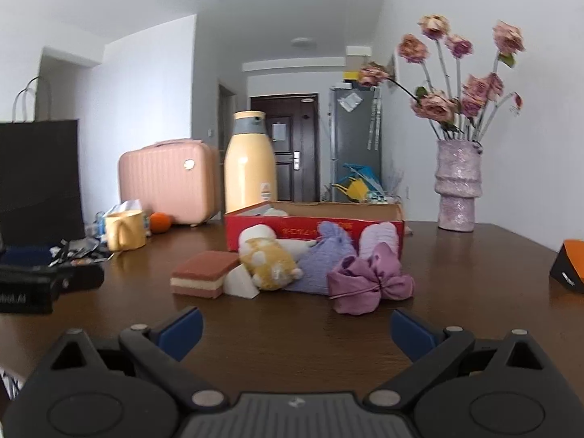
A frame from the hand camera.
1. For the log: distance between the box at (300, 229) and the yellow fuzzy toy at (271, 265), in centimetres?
They're about 16.3 centimetres apart.
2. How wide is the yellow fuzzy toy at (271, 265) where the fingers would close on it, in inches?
Around 2.1 inches across.
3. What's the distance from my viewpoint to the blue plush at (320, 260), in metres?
0.391 metres or so.
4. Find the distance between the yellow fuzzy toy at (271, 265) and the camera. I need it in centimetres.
It's roughly 36.6 centimetres from the lens.
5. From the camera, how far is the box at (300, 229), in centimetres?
51.8 centimetres or so.
